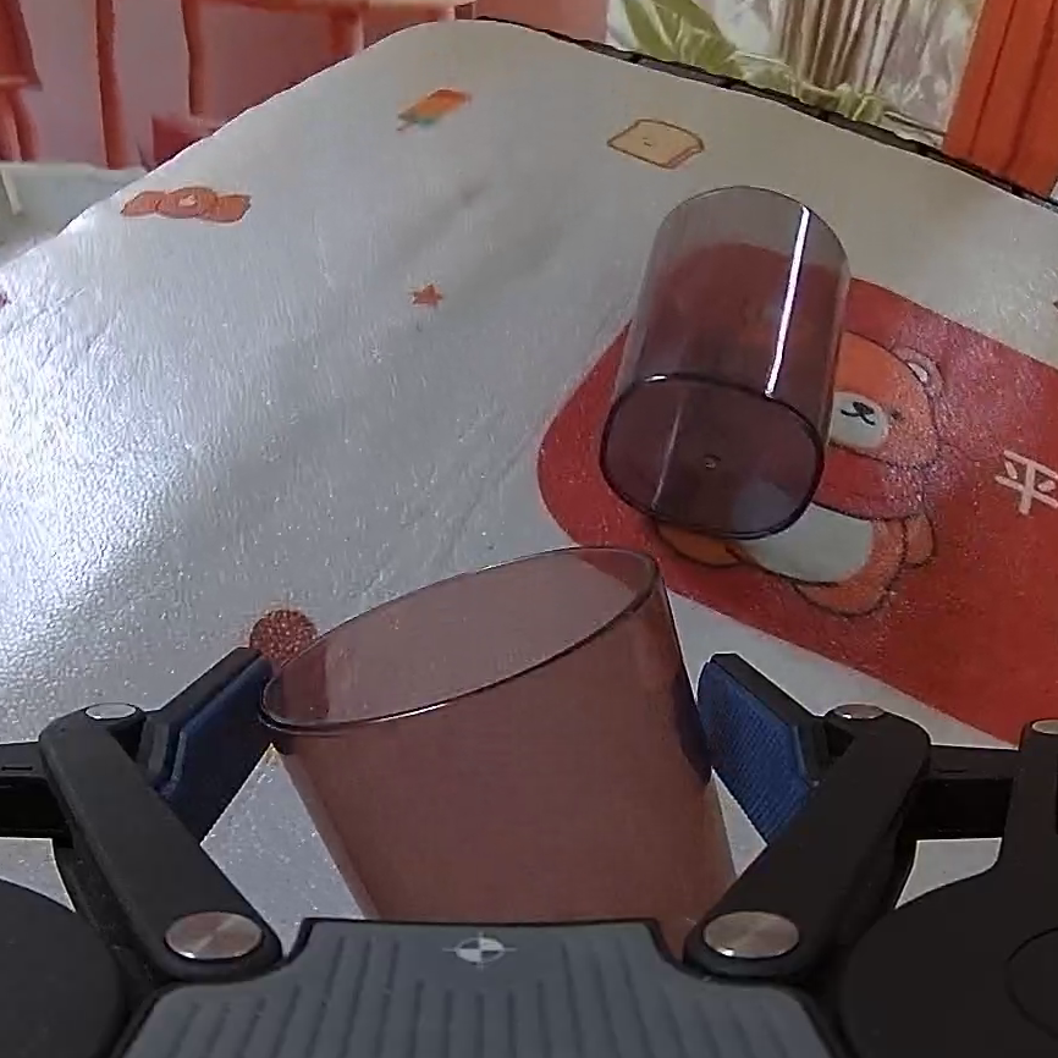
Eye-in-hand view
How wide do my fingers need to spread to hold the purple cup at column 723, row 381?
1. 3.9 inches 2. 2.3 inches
2

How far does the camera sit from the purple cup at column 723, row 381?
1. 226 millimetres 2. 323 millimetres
1

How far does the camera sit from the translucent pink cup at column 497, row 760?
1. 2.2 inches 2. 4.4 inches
2

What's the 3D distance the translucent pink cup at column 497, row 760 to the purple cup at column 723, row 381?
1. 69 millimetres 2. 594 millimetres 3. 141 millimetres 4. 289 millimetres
3

